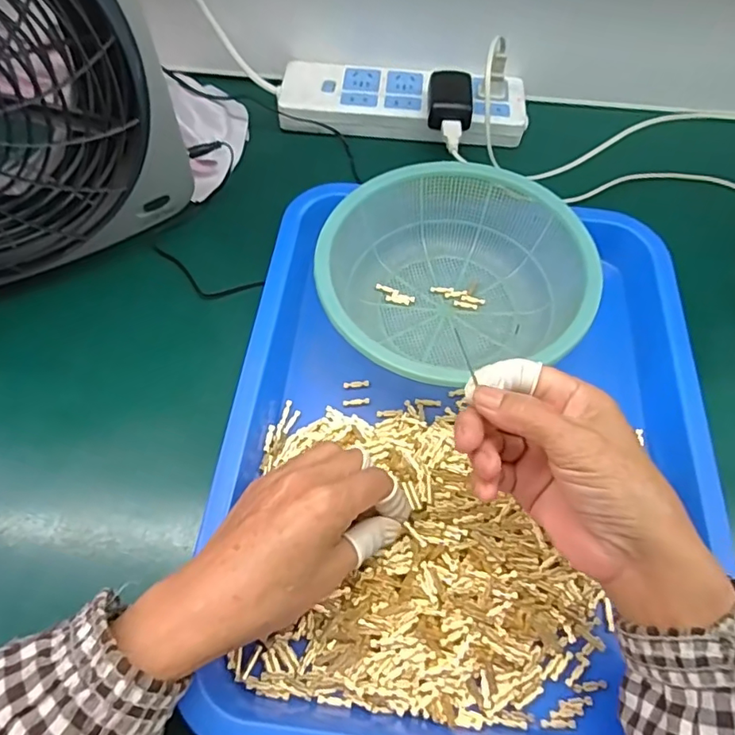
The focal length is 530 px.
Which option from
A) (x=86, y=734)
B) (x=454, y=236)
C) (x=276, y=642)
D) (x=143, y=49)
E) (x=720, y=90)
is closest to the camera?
(x=86, y=734)

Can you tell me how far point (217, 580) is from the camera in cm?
24.6

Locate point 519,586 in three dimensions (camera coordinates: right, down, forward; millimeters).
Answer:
(87, 126, 306)

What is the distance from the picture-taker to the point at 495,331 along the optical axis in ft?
1.326

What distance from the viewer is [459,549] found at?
310 millimetres

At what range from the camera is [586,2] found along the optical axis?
757 mm

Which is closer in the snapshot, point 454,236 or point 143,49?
point 143,49

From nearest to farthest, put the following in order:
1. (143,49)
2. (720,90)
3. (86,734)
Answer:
(86,734) < (143,49) < (720,90)

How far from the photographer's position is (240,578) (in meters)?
0.244

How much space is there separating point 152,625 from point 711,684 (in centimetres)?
23.9

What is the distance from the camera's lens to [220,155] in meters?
0.485

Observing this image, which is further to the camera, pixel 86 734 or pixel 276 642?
pixel 276 642

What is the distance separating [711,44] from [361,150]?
543 millimetres

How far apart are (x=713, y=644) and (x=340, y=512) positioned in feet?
0.544

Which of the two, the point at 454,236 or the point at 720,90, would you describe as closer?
the point at 454,236

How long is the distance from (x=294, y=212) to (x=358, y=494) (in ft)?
0.805

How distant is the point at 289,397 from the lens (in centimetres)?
37.6

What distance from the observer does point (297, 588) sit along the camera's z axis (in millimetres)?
252

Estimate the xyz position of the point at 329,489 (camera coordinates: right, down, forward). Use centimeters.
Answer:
(-1.9, 6.0, 26.2)

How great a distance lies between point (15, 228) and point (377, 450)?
316mm

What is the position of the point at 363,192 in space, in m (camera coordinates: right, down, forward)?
(-0.003, -0.129, 0.393)

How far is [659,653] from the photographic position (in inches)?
9.06

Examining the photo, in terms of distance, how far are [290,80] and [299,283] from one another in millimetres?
244
